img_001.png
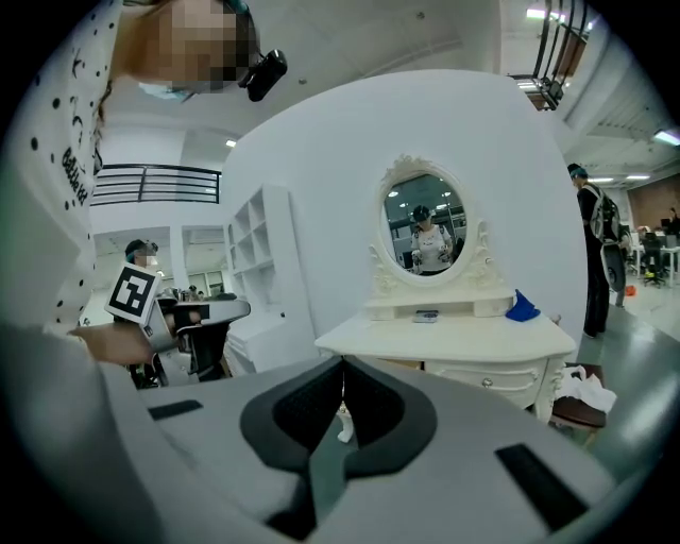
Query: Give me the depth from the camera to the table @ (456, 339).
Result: ~48.0 cm
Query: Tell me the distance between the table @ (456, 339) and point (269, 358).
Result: ~115.2 cm
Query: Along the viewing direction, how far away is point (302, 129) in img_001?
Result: ~117.5 cm
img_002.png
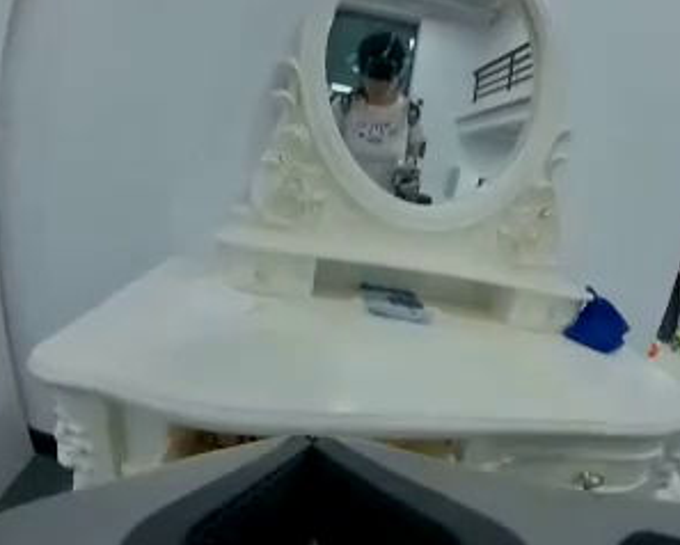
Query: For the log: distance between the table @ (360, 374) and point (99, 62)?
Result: ~79.9 cm
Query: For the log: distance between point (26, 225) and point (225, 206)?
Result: ~52.7 cm
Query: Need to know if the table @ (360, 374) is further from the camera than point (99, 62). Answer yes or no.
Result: No
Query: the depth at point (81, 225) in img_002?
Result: ~66.5 cm
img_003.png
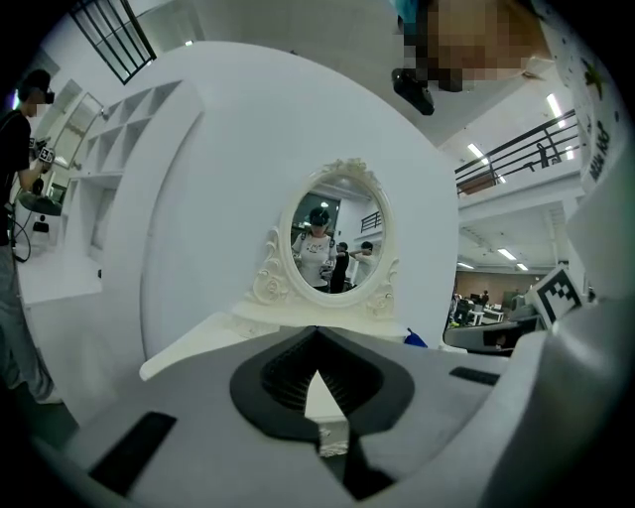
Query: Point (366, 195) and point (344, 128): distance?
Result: ~44.1 cm
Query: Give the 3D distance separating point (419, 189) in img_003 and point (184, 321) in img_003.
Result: ~150.0 cm
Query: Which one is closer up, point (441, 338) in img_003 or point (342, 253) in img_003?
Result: Point (342, 253) in img_003
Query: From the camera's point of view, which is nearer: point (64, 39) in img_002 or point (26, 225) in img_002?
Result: Point (64, 39) in img_002
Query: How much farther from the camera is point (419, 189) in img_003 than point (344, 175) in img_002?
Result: 13.1 cm
